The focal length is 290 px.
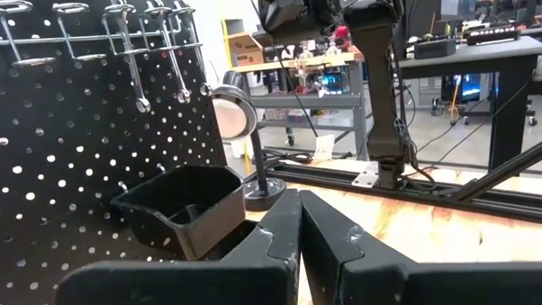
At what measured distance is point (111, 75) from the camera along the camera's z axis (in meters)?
0.305

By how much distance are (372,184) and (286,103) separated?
6.675ft

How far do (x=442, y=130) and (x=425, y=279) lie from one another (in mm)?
3697

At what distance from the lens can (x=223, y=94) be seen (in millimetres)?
557

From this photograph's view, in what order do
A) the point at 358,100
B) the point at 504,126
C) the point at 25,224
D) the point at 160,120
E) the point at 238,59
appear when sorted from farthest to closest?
the point at 238,59 > the point at 358,100 > the point at 504,126 > the point at 160,120 > the point at 25,224

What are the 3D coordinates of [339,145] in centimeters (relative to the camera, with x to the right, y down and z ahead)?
(71.6, -7.4, 302.0)

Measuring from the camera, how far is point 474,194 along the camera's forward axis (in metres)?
0.553

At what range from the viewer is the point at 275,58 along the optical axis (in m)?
2.672

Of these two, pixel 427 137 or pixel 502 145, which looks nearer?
pixel 502 145

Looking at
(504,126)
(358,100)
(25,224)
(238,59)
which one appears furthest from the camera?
(238,59)

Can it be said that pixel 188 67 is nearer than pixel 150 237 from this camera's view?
No

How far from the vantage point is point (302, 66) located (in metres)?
2.380

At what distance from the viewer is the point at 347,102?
2232 mm

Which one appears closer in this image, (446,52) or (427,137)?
(446,52)

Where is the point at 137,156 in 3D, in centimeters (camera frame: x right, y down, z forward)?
(-15.6, 0.4, 34.1)

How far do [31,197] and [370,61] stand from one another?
511 millimetres

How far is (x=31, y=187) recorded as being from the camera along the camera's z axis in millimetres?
257

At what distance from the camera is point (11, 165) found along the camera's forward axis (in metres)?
0.245

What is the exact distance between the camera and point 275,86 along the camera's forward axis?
10.124 feet

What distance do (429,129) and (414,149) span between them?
10.048 ft

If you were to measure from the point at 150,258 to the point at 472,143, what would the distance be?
327.7cm

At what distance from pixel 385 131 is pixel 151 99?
0.444m

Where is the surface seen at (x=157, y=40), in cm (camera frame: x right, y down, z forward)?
(-13.2, -12.9, 33.8)
